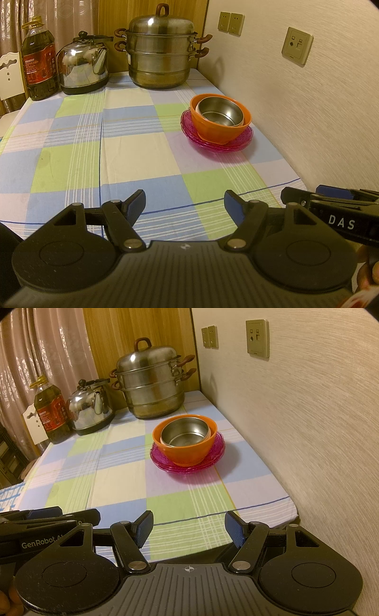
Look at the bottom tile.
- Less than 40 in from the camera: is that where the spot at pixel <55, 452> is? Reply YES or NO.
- YES
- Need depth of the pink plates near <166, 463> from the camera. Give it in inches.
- roughly 16.2 in
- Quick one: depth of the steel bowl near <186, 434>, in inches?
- roughly 17.8 in
